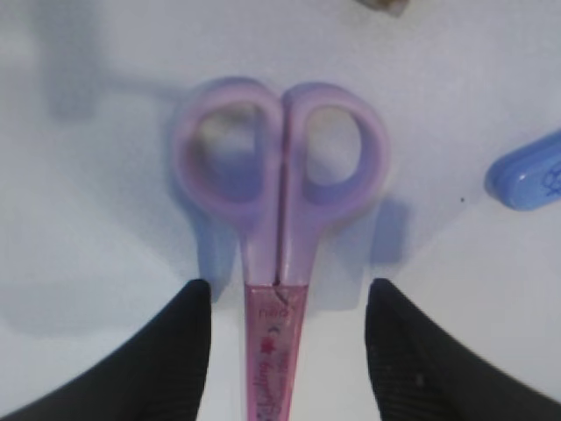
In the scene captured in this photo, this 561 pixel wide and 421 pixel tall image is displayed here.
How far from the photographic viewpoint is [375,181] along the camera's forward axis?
11.5 cm

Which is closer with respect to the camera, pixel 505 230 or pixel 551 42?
pixel 551 42

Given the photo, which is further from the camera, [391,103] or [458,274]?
[458,274]

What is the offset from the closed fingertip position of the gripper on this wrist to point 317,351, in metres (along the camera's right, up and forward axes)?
(0.009, -0.015, 0.021)

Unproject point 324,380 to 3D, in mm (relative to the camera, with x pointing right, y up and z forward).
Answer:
(15, -62, 147)

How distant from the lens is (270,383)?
139 mm

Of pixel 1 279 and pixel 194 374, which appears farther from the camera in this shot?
pixel 1 279

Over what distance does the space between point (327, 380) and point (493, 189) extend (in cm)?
8.2

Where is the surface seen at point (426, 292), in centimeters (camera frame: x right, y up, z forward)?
(4.5, -3.0, 13.4)

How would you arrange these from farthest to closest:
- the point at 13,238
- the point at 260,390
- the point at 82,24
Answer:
1. the point at 260,390
2. the point at 13,238
3. the point at 82,24

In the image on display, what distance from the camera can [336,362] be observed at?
0.144 meters

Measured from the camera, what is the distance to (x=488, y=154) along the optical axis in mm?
115

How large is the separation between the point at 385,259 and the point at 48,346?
0.349 feet

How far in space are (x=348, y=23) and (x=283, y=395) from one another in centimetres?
11.4

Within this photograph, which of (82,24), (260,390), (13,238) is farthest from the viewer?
(260,390)

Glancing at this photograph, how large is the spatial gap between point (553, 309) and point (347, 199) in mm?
82

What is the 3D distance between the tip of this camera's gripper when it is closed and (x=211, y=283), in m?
0.026

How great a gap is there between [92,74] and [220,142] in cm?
3.3

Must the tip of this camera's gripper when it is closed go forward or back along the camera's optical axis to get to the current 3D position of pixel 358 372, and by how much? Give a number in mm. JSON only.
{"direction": "forward", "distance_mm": 27}

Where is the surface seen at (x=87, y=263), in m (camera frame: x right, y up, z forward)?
(-0.055, -0.019, 0.122)

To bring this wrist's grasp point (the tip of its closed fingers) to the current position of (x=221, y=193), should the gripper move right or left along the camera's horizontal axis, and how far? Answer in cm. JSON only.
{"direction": "left", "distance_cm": 1.8}

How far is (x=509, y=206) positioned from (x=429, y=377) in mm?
62

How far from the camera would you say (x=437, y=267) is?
13.0 cm

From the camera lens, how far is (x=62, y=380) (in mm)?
141

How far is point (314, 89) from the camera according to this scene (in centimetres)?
10.4

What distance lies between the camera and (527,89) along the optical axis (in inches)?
4.24

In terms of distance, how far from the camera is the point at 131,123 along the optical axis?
10.6 centimetres
